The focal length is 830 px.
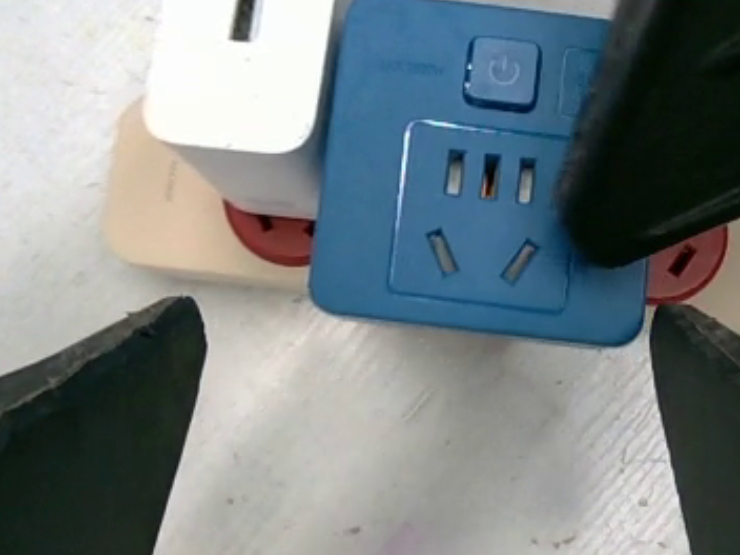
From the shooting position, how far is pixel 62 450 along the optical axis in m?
0.105

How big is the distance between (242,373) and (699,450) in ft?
0.473

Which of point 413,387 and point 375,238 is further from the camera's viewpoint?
point 413,387

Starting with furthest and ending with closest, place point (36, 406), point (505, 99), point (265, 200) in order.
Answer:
point (265, 200) → point (505, 99) → point (36, 406)

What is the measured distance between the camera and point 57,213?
0.806 feet

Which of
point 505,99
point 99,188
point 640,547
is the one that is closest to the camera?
point 505,99

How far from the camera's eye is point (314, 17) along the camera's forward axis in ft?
0.498

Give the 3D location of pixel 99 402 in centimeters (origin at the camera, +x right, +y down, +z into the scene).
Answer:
(-3.6, 1.7, 11.5)

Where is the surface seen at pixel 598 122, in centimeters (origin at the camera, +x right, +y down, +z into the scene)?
(3.4, -2.3, 12.0)

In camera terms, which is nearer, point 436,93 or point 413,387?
point 436,93

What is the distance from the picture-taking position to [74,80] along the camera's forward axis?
0.249 meters

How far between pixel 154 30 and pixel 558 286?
0.162m

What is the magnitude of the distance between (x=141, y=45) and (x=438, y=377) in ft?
0.429

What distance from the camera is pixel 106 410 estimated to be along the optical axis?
0.384 feet

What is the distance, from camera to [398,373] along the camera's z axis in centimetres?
23.2

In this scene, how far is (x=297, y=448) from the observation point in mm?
233

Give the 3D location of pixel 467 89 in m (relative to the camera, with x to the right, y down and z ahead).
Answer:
(0.017, -0.033, 0.144)

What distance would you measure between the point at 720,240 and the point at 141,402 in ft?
0.463

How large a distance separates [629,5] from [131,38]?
0.173 metres

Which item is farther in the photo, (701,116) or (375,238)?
(375,238)

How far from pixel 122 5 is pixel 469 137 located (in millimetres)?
151

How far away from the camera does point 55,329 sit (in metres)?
0.242

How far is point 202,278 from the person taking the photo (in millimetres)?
228
